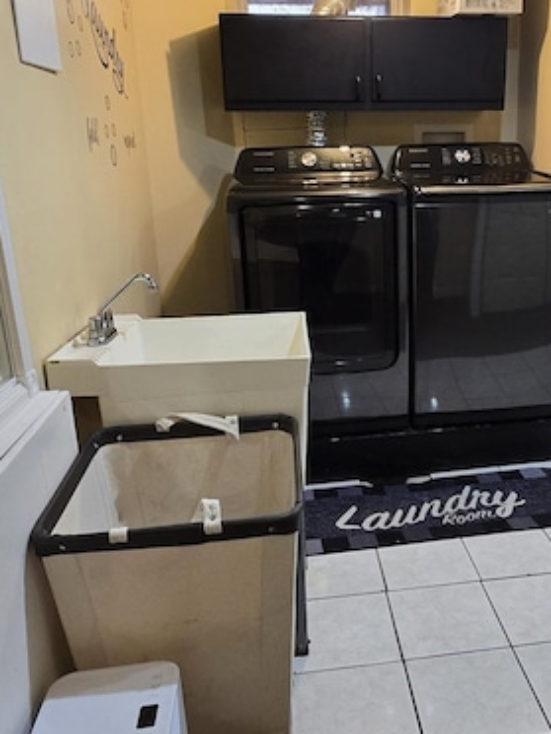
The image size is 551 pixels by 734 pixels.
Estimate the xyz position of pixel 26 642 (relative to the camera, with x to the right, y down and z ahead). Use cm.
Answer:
(-43, 50, 131)

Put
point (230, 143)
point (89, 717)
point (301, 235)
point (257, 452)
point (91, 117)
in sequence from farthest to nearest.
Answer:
1. point (230, 143)
2. point (301, 235)
3. point (91, 117)
4. point (257, 452)
5. point (89, 717)

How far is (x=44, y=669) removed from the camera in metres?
1.39

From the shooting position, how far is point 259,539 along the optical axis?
1.30 metres

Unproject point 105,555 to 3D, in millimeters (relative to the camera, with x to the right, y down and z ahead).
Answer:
(-298, 348, 1311)

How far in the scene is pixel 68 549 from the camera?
1307mm

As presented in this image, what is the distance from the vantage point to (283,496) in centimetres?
164

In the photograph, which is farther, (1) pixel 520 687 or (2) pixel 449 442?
(2) pixel 449 442

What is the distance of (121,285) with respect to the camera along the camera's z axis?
7.92ft

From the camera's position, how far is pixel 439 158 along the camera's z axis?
9.34 feet

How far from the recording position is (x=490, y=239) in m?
2.54

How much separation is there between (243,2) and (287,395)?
2214 millimetres

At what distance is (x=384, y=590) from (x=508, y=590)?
41 cm

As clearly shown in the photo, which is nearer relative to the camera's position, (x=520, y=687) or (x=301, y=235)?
(x=520, y=687)

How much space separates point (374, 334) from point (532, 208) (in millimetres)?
852

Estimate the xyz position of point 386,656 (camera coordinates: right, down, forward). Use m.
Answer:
(0.34, 0.83, 1.90)

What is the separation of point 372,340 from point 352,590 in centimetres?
101

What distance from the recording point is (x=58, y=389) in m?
1.69

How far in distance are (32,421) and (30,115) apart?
76 cm

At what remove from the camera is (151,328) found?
7.20 ft

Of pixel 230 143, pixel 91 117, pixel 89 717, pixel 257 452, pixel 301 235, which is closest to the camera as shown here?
pixel 89 717

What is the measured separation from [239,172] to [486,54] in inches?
48.7
